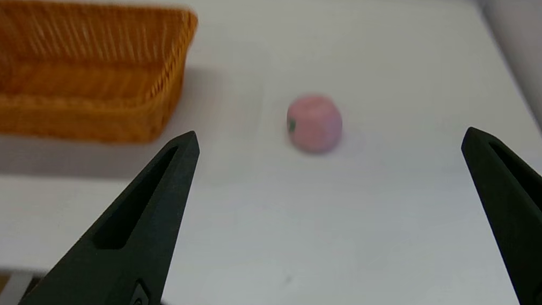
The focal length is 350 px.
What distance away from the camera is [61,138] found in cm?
44.3

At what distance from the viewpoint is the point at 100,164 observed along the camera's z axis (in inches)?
16.44

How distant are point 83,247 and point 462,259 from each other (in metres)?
0.339

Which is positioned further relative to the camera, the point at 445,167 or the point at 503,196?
the point at 445,167

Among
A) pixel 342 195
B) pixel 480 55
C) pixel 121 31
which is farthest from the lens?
pixel 480 55

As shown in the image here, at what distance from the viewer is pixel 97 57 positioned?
51.0cm

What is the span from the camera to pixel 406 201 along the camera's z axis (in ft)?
1.201

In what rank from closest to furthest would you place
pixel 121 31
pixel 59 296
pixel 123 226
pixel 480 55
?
pixel 59 296 < pixel 123 226 < pixel 121 31 < pixel 480 55

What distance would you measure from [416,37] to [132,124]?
19.39 inches

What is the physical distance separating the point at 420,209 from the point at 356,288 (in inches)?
4.61

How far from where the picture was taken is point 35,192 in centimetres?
39.4

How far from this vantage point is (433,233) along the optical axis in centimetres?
33.7

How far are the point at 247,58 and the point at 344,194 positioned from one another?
296mm

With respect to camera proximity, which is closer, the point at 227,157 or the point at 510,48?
the point at 227,157

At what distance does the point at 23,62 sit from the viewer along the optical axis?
0.521 meters

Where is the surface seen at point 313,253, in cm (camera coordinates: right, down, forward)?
(4.2, 9.7, 33.1)

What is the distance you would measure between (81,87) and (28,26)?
98 millimetres

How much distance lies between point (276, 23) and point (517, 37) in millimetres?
400

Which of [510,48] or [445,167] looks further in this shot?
[510,48]

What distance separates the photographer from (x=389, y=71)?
1.736 ft

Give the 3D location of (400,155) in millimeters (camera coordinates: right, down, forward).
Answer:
(158, 4, 411)

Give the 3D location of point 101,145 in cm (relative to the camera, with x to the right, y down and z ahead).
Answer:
(-20.5, -0.8, 43.7)

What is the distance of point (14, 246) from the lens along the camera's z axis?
1.147 ft
